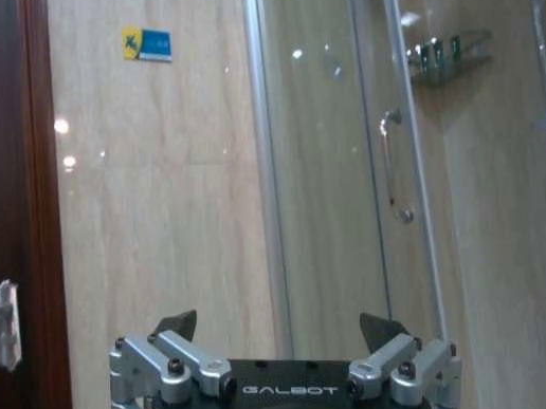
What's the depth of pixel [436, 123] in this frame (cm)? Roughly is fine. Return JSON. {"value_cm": 143}
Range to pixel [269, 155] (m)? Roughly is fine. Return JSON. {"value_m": 0.97}
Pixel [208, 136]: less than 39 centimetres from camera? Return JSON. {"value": false}
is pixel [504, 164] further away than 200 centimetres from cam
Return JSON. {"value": false}
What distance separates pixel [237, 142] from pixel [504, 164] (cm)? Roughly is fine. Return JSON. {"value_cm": 96}
